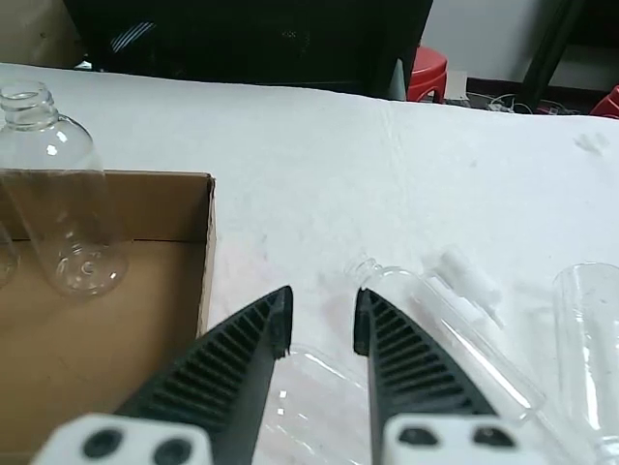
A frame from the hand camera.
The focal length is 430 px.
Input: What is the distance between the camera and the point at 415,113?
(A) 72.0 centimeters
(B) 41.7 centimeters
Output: B
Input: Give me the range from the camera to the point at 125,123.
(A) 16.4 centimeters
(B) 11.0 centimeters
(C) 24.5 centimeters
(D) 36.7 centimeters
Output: D
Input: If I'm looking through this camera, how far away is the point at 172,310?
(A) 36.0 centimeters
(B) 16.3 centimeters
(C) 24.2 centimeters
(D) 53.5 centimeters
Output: C
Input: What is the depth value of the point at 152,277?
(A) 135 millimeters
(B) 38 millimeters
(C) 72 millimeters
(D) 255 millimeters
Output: D
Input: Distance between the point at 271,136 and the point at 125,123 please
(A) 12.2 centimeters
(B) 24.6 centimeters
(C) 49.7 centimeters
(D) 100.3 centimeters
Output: A
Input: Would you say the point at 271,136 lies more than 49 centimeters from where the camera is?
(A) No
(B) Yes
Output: A
